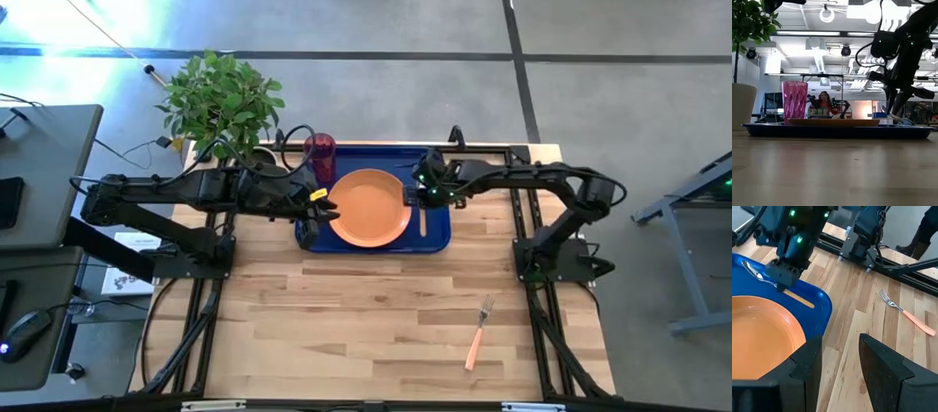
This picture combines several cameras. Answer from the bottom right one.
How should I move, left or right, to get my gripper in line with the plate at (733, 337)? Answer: left
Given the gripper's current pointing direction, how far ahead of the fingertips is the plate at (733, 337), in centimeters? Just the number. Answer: 25.0
